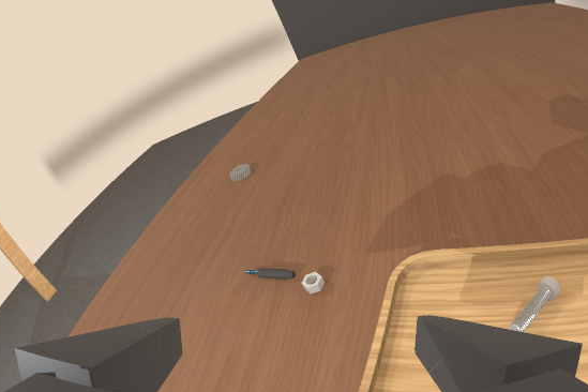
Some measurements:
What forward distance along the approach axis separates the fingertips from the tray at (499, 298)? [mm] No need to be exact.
24mm
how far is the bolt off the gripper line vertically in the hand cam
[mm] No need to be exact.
8mm up
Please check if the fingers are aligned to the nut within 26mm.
yes
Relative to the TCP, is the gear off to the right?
no
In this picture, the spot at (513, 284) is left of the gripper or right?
right
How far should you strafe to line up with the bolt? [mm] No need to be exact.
120mm to the right
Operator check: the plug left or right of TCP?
left
